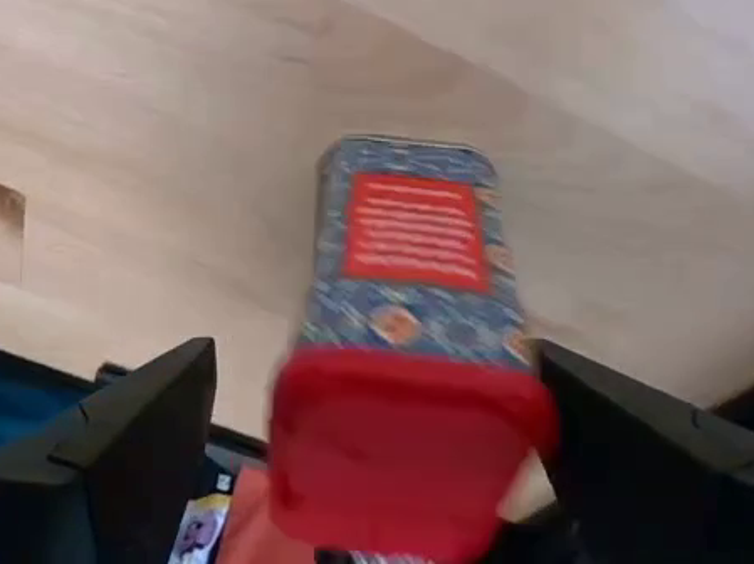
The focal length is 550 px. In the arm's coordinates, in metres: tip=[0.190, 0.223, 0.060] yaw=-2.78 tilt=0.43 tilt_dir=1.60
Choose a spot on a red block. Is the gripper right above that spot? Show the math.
Red block: pixel (412, 438)
Going straight down, the gripper lands at: (368, 357)
Gap right in the image ≈ 0.009 m
Gap up in the image ≈ 0.004 m
Image right, in the arm's axes = (cos(yaw), sin(yaw)) = (cos(-2.78), sin(-2.78)) = (-0.935, -0.354)
Image up, in the arm's axes = (-sin(yaw), cos(yaw)) = (0.354, -0.935)
Move = gap right × image right + gap up × image up = 0.009 × (-0.935, -0.354) + 0.004 × (0.354, -0.935) = (-0.007, -0.007) m
Goal = tip + move = (0.190, 0.223) + (-0.007, -0.007) = (0.183, 0.216) m
Length of the move = √((-0.007)² + (-0.007)²) = 0.010 m
Lined up (within 0.02 m)? 0.010 < 0.02, so yes
